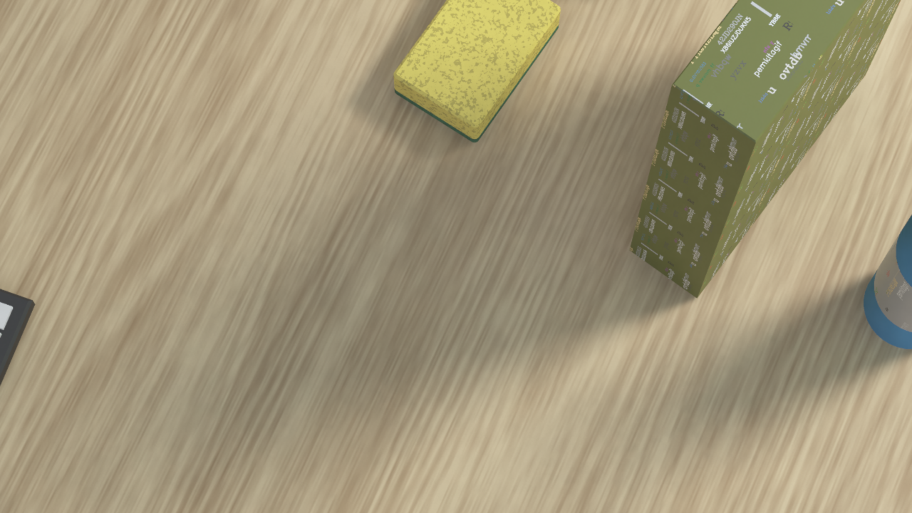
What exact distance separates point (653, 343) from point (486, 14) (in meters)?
0.247

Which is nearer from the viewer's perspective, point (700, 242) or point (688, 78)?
point (688, 78)

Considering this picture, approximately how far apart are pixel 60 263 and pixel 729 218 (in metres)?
0.454

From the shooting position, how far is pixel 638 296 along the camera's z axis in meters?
1.527

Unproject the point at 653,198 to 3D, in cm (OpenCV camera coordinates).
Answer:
(12.1, -3.6, 141.7)

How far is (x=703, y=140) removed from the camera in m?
1.282

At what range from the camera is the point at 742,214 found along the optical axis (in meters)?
1.425

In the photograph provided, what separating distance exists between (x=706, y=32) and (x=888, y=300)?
0.240 metres

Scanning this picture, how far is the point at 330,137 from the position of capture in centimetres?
155.8

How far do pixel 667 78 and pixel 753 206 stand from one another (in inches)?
5.90

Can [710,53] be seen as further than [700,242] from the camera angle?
No

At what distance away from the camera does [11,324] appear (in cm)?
150.5

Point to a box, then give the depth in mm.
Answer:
[748,124], 1238 mm

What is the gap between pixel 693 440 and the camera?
1.498 m

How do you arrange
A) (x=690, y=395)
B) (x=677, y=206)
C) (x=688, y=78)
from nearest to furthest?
(x=688, y=78)
(x=677, y=206)
(x=690, y=395)

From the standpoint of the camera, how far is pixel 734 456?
1495 mm

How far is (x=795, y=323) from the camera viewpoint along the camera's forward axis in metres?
1.521

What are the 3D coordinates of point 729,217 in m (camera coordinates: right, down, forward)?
(0.163, -0.023, 1.372)
